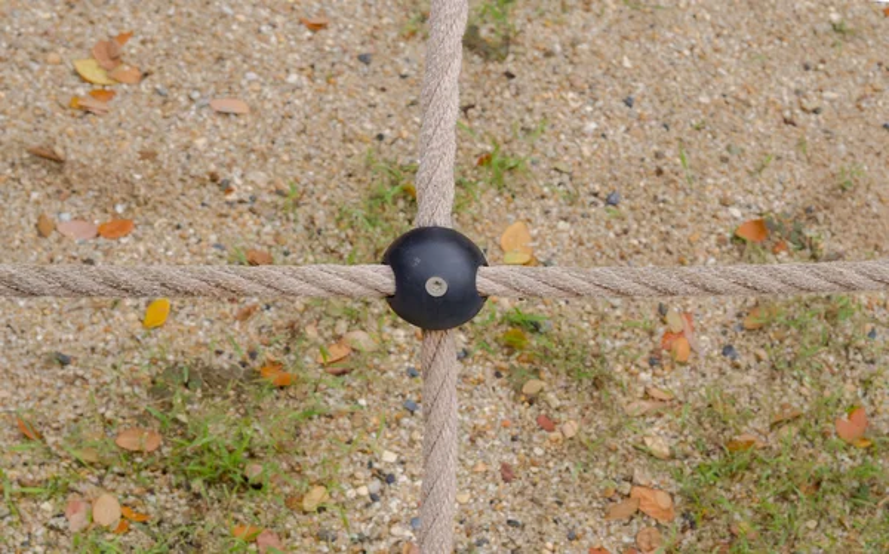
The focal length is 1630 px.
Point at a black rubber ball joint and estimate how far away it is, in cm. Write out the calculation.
Pixel: (434, 277)
Edges: (421, 227), (449, 328)
Size in pixels = sqrt((449 - 421)^2 + (328 - 227)^2) = 105 px
Physical size: about 5.1 cm
Depth = focal length * physical size / size in pixels = 1630 * 5.1 / 105 = 79.2 cm
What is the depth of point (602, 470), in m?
0.997
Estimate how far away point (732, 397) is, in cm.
103.7
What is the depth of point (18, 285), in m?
0.798
